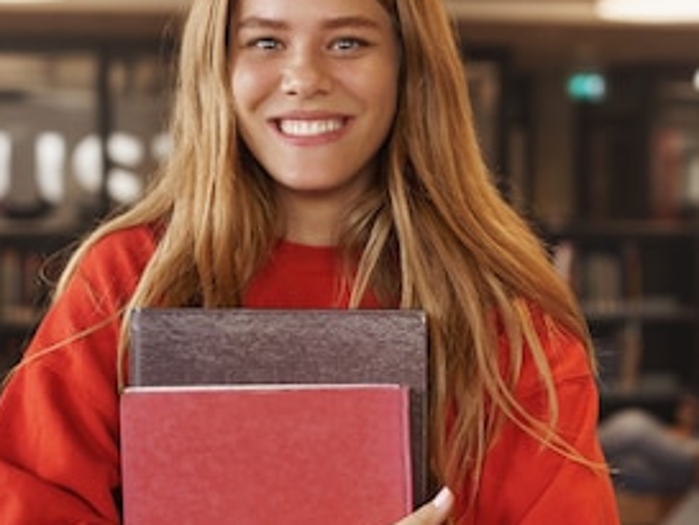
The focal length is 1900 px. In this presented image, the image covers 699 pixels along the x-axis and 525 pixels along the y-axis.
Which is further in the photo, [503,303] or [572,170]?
[572,170]

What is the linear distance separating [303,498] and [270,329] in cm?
16

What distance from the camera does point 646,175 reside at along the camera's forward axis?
56.9 ft

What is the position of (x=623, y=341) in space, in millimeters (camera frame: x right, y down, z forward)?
(1475, 428, 10150)

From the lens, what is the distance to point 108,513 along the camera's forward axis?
1795 millimetres

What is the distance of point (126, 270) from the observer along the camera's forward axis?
6.24 feet

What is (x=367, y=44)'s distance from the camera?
6.12 feet

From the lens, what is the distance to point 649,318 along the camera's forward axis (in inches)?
403

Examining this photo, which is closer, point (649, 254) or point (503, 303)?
point (503, 303)

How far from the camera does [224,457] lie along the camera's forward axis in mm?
1732

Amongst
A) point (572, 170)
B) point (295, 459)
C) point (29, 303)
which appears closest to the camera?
point (295, 459)

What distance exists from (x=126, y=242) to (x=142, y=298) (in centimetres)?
11

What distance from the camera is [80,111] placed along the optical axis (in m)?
14.5

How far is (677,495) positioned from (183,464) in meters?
7.26

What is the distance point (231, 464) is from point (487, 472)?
0.81 ft

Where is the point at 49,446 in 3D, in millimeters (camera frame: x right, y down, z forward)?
(-275, 170, 1771)

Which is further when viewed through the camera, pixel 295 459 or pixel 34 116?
pixel 34 116

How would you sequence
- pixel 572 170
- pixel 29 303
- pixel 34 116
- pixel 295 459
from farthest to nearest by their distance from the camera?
pixel 572 170, pixel 34 116, pixel 29 303, pixel 295 459

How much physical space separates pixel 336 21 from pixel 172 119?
0.85ft

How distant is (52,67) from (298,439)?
42.7 ft

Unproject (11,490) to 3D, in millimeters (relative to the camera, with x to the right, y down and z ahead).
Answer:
(-307, 208, 1757)

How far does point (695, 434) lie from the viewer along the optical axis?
895cm

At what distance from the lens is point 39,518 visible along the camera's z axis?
5.71ft
